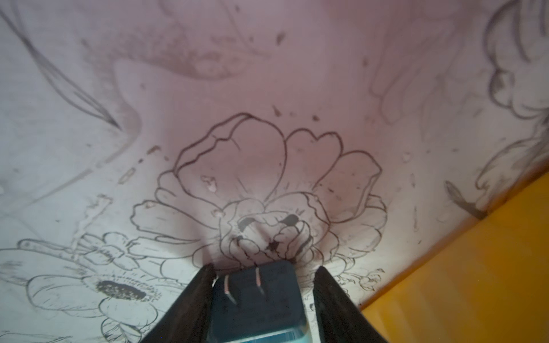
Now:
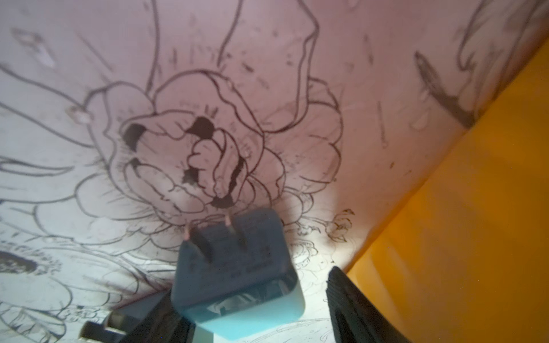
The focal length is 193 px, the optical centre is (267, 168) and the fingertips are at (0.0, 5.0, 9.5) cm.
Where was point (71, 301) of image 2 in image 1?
[154, 320]
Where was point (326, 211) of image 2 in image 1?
[363, 270]
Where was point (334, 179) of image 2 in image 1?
[373, 249]
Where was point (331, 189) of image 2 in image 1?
[370, 256]
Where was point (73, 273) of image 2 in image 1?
[166, 302]
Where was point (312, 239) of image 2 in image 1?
[348, 287]
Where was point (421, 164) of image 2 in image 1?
[440, 241]
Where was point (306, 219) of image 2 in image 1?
[346, 274]
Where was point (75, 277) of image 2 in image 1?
[166, 304]
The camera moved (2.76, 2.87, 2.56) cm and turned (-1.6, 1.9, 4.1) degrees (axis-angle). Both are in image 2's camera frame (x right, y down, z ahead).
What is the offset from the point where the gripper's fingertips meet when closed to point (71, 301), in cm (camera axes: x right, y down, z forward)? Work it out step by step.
Same point in image 1: (154, 320)
Lens distortion: small
Corrected for the turn = (154, 320) rotated by (1.6, -1.9, -4.1) degrees = (159, 322)
Parallax in x = 159 − 71 = 88 px
Pixels from centre = 159 − 267 = -108 px
Depth = (focal length × move right − pixels from centre × move ahead) ÷ parallax = (193 × 2.76 − (-108) × 2.56) ÷ 88 = (532.68 − (-276.48)) ÷ 88 = 809.16 ÷ 88 = 9.2 cm
Right of the camera ≈ -9.4 cm
Down from the camera ≈ 6.0 cm
From the fingertips = (right, down, depth) − fingertips = (-9.4, 6.0, 9.2) − (0.0, 5.0, 9.5) = (-9.4, 1.0, -0.3) cm
Is that point where the fingertips would close? no
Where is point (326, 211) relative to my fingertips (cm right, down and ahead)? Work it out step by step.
Same point in image 1: (363, 270)
Lens distortion: small, but non-square pixels can throw off triangulation
Depth by eye ≈ 8.7 cm
Right of the camera = (x − centre x) × depth ÷ focal length = (326 − 267) × 8.7 ÷ 193 = 2.7 cm
Down from the camera = (y − centre y) × depth ÷ focal length = (211 − 168) × 8.7 ÷ 193 = 1.9 cm
From the fingertips = (right, down, depth) − fingertips = (2.7, 1.9, 8.7) − (0.0, 5.0, 9.5) = (2.7, -3.1, -0.8) cm
Is that point where the fingertips would close? no
